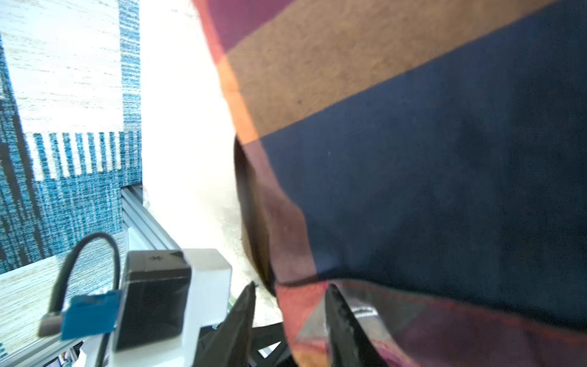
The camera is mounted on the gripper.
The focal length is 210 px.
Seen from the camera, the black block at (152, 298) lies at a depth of 9cm.
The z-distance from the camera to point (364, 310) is 9cm.
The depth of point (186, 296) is 9cm.
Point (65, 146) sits 31cm from the camera.
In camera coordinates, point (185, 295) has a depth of 9cm.
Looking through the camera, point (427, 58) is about 6cm away.
